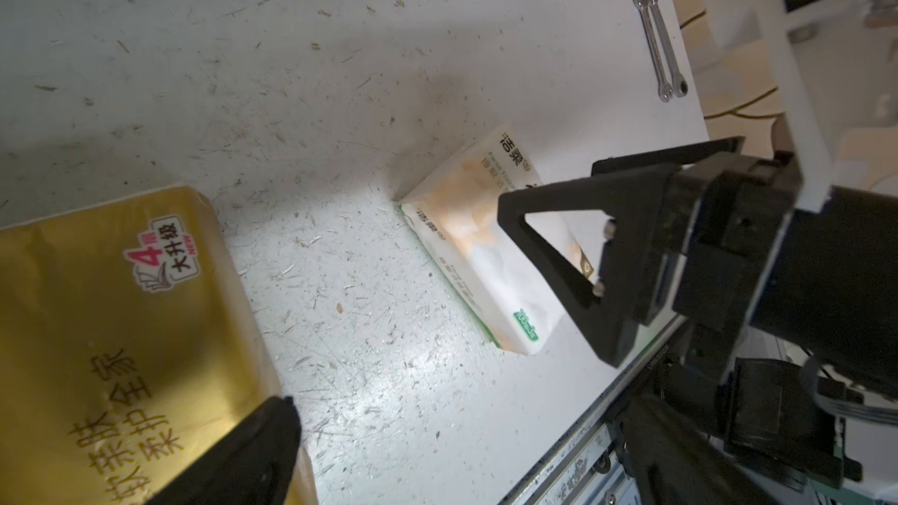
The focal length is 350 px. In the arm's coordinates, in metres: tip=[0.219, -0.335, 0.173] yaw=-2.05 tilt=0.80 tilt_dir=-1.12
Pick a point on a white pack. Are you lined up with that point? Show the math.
White pack: pixel (450, 210)
Going straight down, the gripper lands at: (336, 332)
Offset right in the picture ≈ 0.058 m
Offset up in the picture ≈ 0.073 m
Picture right, in the arm's axes = (cos(yaw), sin(yaw)) = (cos(-2.05), sin(-2.05)) = (-0.461, -0.887)
Picture up, in the arm's axes = (-sin(yaw), cos(yaw)) = (0.887, -0.461)
Move = offset right × picture right + offset up × picture up = 0.058 × (-0.461, -0.887) + 0.073 × (0.887, -0.461) = (0.038, -0.085) m
Target = tip + move = (0.219, -0.335) + (0.038, -0.085) = (0.257, -0.420) m
Distance to move = √(0.038² + (-0.085)²) = 0.093 m
Lined up (within 0.02 m)? 0.093 ≥ 0.02, so no
